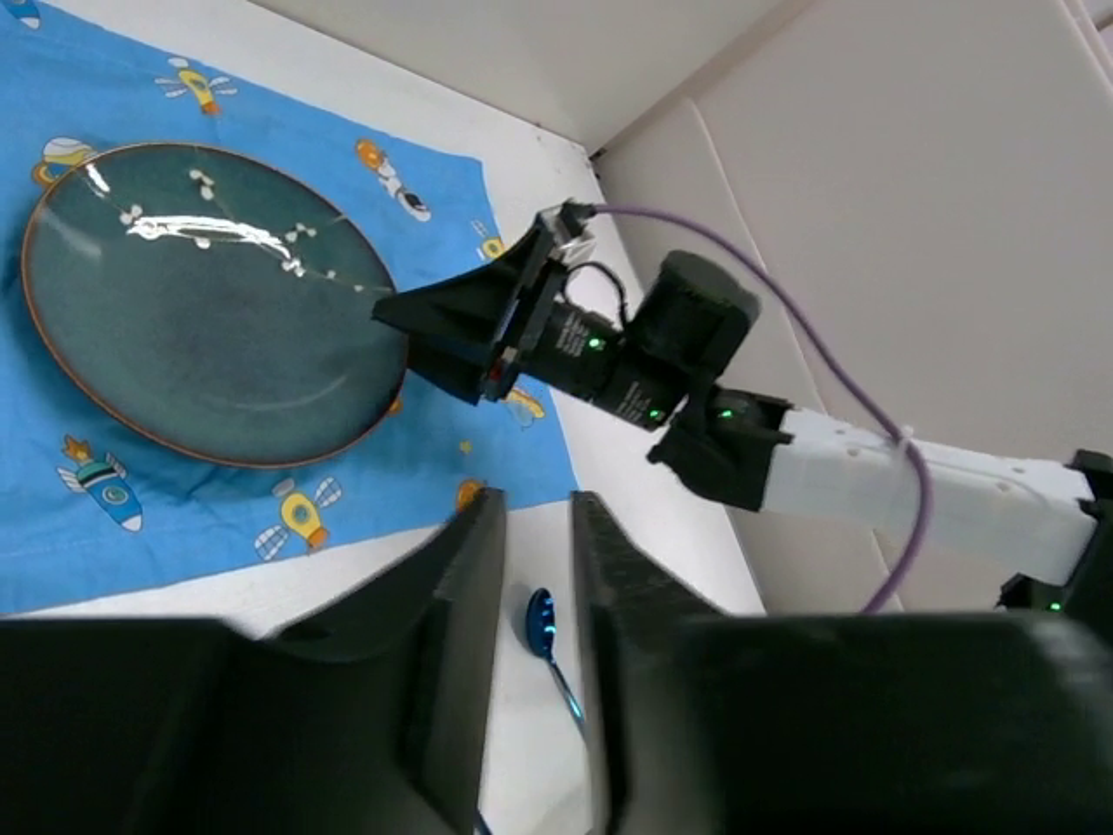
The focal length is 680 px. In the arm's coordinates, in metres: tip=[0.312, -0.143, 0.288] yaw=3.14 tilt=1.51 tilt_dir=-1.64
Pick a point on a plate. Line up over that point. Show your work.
Plate: at (192, 313)
Going straight down, the gripper lands at: (102, 698)
Error right in the image ~ -0.027 m, ignoring height (the point only appears right of the landing spot because of the viewpoint)
Error up in the image ~ 0.211 m
Image right, in the arm's axes = (cos(yaw), sin(yaw)) = (cos(3.14), sin(3.14)) = (-1.000, 0.002)
Image up, in the arm's axes = (-sin(yaw), cos(yaw)) = (-0.002, -1.000)
Move = error right * image right + error up * image up = -0.027 * (-1.000, 0.002) + 0.211 * (-0.002, -1.000) = (0.027, -0.211) m
New position = tip + move = (0.312, -0.143) + (0.027, -0.211) = (0.339, -0.354) m
Length of the move = sqrt(0.027**2 + (-0.211)**2) = 0.213 m
Lined up already (within 0.02 m)? 0.213 >= 0.02, so no
